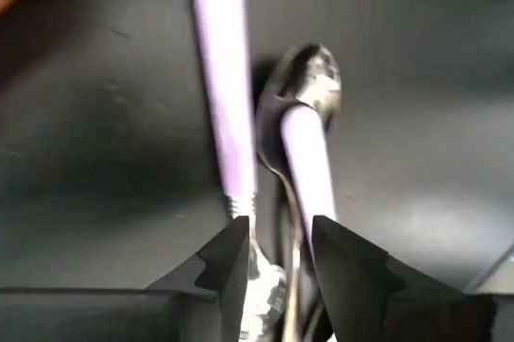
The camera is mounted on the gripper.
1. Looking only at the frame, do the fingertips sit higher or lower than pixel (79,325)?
higher
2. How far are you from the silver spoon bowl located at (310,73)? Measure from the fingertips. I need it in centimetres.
5.8 centimeters
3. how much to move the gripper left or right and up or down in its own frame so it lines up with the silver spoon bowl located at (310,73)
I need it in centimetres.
right 1.2 centimeters and up 5.2 centimeters
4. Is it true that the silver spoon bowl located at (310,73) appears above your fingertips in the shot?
yes
